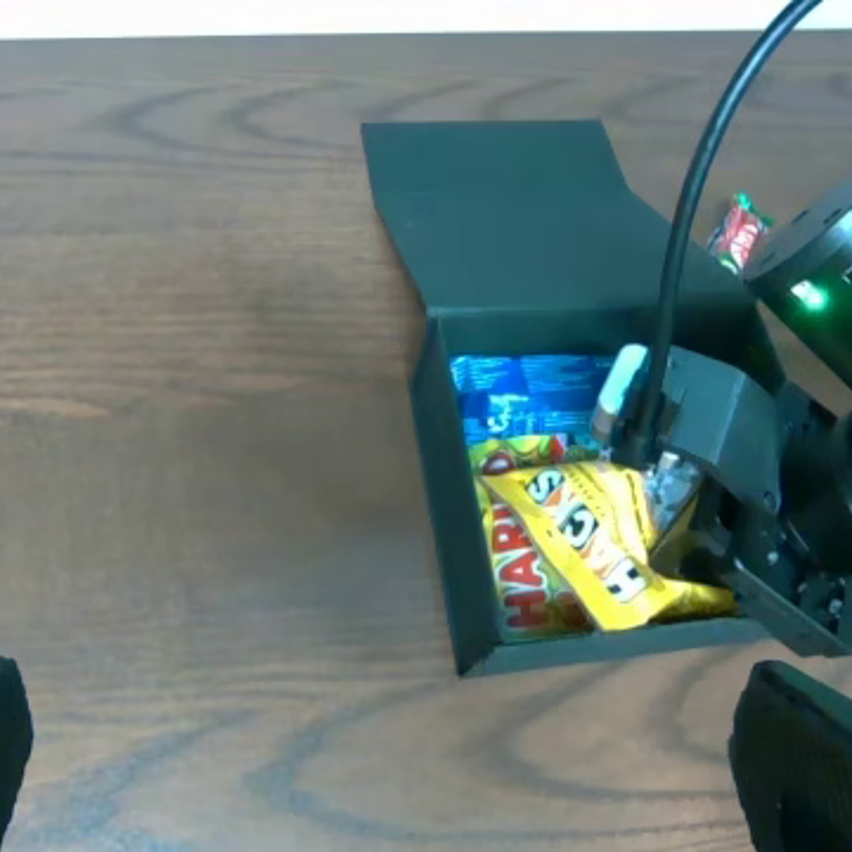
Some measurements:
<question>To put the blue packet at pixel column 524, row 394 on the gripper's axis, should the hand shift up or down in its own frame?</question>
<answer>To aim directly at the blue packet at pixel column 524, row 394, the end effector must shift, in its own frame, down.</answer>
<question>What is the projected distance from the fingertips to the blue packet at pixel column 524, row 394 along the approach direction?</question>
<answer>Moving straight along its axis, the tool tip reaches the level of the blue packet at pixel column 524, row 394 after 35.2 cm.</answer>
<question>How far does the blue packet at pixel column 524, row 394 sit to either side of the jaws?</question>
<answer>Taken left-right from the claw, the blue packet at pixel column 524, row 394 is located 8.9 cm right.</answer>
